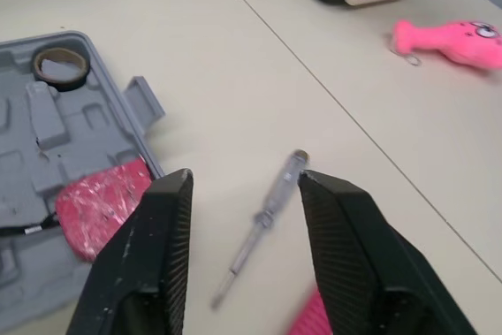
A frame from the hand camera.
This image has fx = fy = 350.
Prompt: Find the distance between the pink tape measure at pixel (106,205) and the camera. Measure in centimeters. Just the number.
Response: 20.1

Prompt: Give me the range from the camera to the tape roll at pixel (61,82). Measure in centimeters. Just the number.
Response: 25.2

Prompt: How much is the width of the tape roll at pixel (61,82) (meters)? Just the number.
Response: 0.045

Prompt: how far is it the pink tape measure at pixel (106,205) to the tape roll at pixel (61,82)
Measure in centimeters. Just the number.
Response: 10.9

